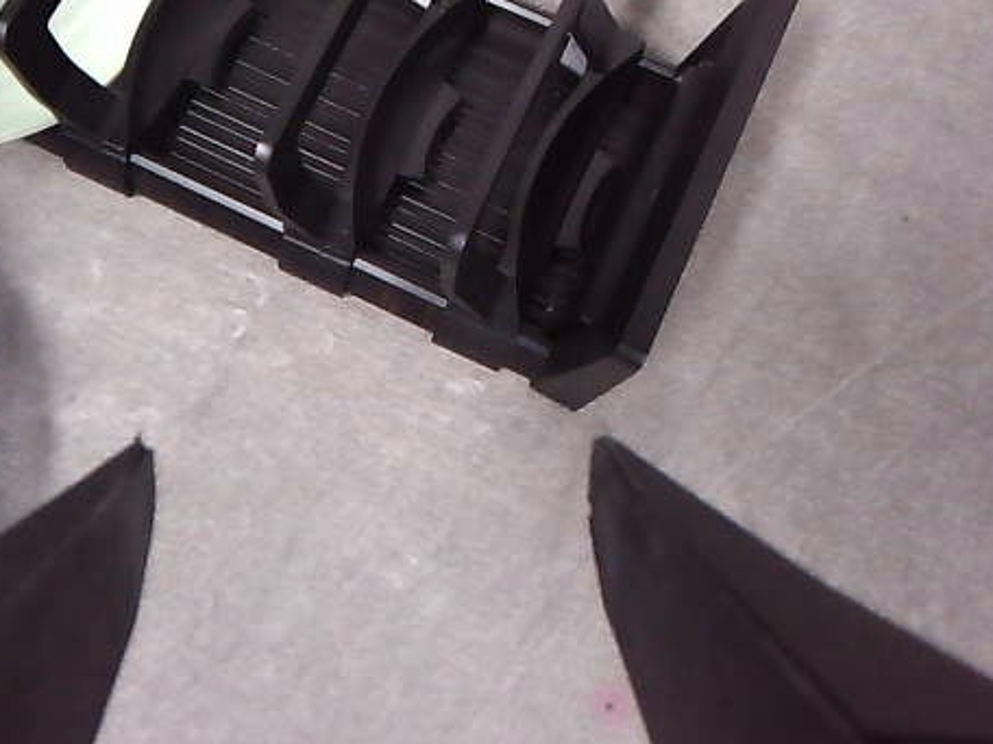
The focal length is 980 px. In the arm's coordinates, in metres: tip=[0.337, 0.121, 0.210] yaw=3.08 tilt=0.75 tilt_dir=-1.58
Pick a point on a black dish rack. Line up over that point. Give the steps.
Black dish rack: at (541, 251)
Going straight down, the gripper lands at: (393, 564)
Offset right in the picture ≈ 0.045 m
Offset up in the picture ≈ 0.091 m
Picture right, in the arm's axes = (cos(yaw), sin(yaw)) = (cos(3.08), sin(3.08)) = (-0.998, 0.062)
Picture up, in the arm's axes = (-sin(yaw), cos(yaw)) = (-0.062, -0.998)
Move = offset right × picture right + offset up × picture up = 0.045 × (-0.998, 0.062) + 0.091 × (-0.062, -0.998) = (-0.051, -0.088) m
New position = tip + move = (0.337, 0.121) + (-0.051, -0.088) = (0.286, 0.033) m
Distance to move = √((-0.051)² + (-0.088)²) = 0.102 m
Lined up before moving (within 0.02 m)? 0.102 ≥ 0.02, so no
